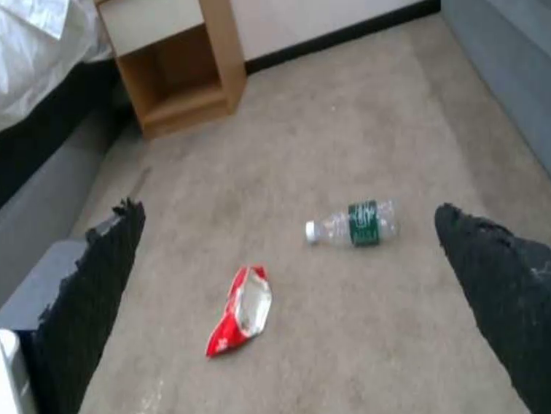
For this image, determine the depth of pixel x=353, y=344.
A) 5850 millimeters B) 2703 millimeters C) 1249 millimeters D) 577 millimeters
D
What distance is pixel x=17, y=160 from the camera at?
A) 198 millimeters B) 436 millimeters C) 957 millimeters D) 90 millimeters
C
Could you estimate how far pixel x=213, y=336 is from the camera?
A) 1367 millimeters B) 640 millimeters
B
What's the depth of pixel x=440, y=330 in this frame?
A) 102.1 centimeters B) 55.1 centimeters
B
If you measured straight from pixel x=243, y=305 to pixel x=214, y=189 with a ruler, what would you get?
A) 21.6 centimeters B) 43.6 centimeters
B
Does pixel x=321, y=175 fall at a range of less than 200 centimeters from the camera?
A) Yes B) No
A
